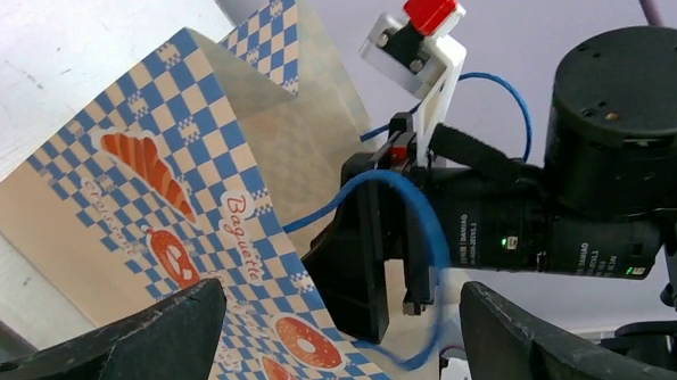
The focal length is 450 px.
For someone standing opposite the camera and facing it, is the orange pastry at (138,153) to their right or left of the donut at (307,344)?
right
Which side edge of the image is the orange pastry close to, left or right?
left
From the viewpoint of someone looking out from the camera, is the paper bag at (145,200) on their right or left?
left
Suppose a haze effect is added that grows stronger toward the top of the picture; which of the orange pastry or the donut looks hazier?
the orange pastry
